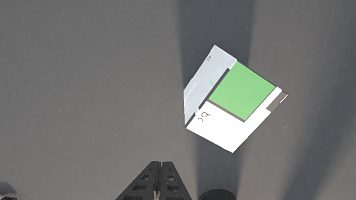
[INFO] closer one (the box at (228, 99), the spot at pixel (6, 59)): box at (228, 99)
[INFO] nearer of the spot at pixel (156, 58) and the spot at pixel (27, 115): spot at pixel (156, 58)
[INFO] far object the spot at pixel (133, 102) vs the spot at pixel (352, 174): spot at pixel (352, 174)
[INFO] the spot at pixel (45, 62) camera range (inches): 8
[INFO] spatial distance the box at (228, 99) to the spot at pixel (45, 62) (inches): 8
